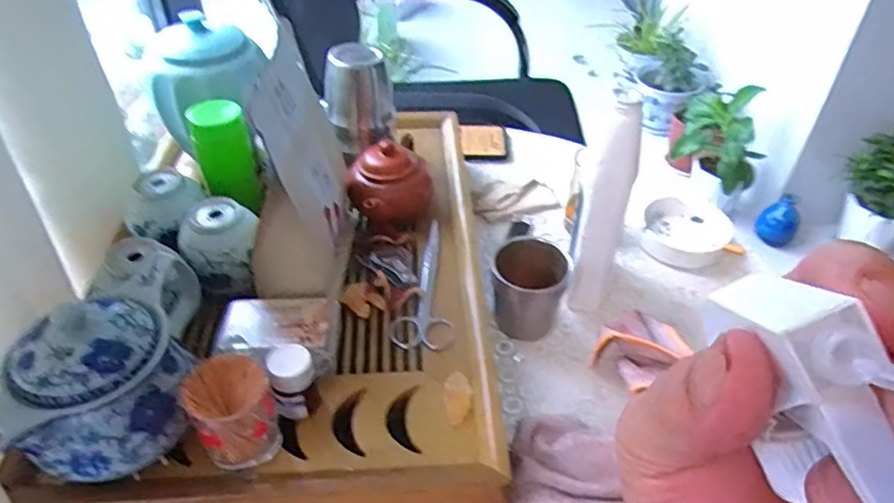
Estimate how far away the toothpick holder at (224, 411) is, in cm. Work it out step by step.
Endpoints: (211, 356), (255, 466)
Actual size ~ 7.4 cm
Apparent size = sqrt((255 - 211)**2 + (466 - 356)**2) = 118 px
Focal length ~ 620 px
Distance from the camera = focal length * actual size / apparent size = 620 * 7.4 / 118 = 38.9 cm
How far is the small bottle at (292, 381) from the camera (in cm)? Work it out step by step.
Endpoints: (284, 344), (301, 420)
Actual size ~ 5.2 cm
Apparent size = sqrt((301 - 284)**2 + (420 - 344)**2) = 78 px
Distance from the camera = focal length * actual size / apparent size = 620 * 5.2 / 78 = 41.3 cm
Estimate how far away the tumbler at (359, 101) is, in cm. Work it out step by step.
Endpoints: (341, 43), (372, 143)
Actual size ~ 10.2 cm
Apparent size = sqrt((372 - 341)**2 + (143 - 43)**2) = 105 px
Distance from the camera = focal length * actual size / apparent size = 620 * 10.2 / 105 = 60.2 cm
